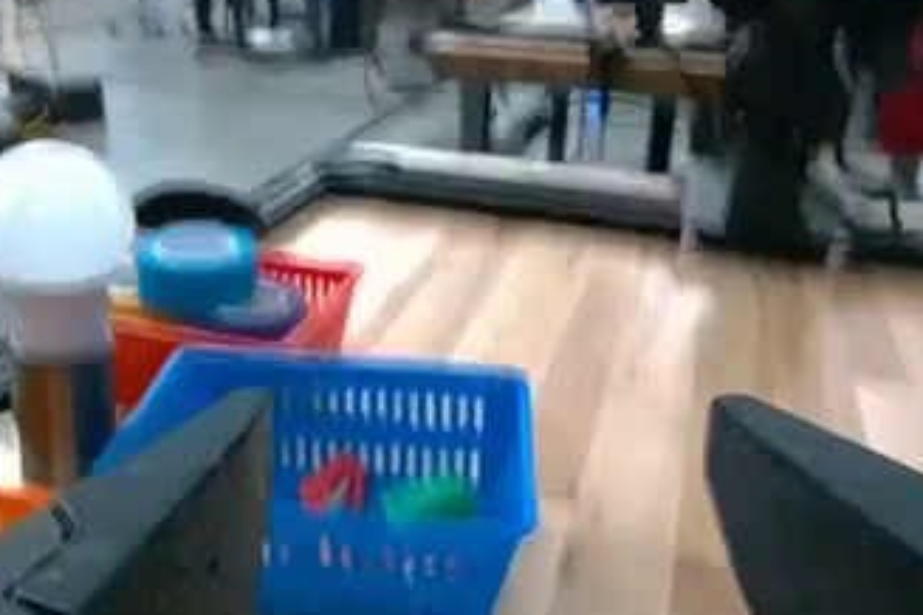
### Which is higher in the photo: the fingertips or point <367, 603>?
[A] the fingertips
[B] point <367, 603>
[A] the fingertips

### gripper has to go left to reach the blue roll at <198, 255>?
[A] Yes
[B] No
[A] Yes

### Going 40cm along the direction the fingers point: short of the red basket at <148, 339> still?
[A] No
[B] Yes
[A] No

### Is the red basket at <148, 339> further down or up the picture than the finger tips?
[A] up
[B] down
[A] up

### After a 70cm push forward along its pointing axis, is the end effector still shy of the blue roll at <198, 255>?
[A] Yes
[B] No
[B] No

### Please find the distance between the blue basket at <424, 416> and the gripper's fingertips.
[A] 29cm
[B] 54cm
[A] 29cm

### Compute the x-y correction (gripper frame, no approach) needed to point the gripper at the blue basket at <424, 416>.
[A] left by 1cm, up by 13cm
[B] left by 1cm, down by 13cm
[B] left by 1cm, down by 13cm

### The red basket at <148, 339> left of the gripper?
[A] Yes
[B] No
[A] Yes

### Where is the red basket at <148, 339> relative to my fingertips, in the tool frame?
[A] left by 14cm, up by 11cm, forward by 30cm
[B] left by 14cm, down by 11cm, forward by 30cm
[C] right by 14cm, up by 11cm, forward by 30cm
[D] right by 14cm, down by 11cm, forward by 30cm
[B] left by 14cm, down by 11cm, forward by 30cm

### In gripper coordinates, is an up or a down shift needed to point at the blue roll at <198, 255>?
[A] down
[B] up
[A] down

